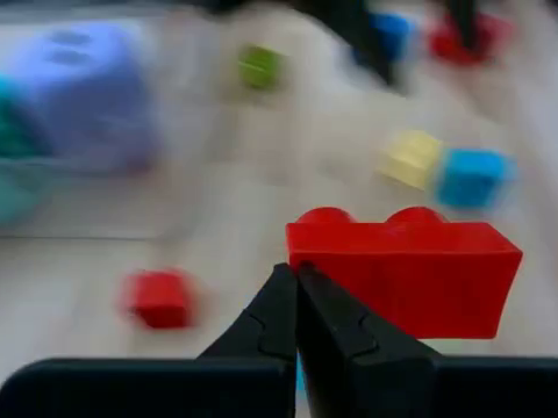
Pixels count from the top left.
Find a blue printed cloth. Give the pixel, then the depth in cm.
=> I can't find the blue printed cloth in this picture.
